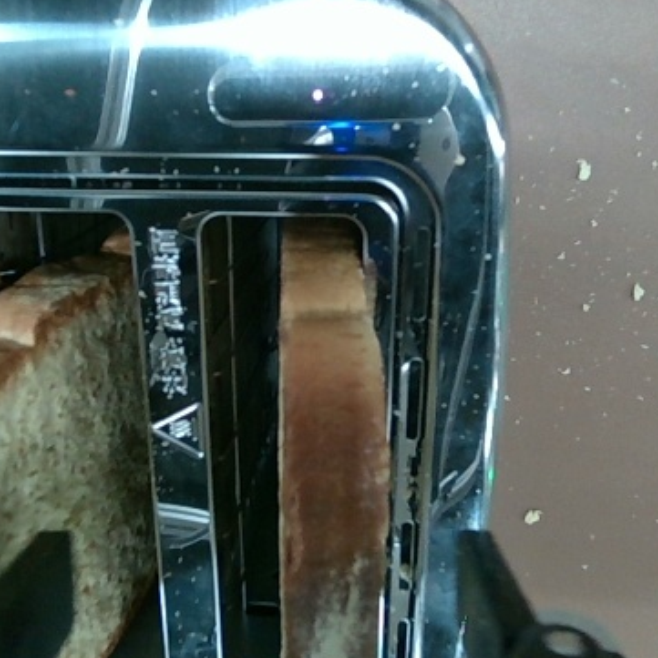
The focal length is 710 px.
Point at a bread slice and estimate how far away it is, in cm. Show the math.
Position in the image: (334, 440)
Edges: (279, 466), (389, 466)
Size in the image = 389 - 279 = 110 px
Real size ≈ 1.8 cm
Distance = focal length × real size / size in the image = 710 × 1.8 / 110 = 11.6 cm
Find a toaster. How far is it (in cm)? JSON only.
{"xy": [172, 93], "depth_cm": 14.3}
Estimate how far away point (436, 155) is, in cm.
14.5
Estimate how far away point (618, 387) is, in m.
0.35
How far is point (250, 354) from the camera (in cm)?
18.8
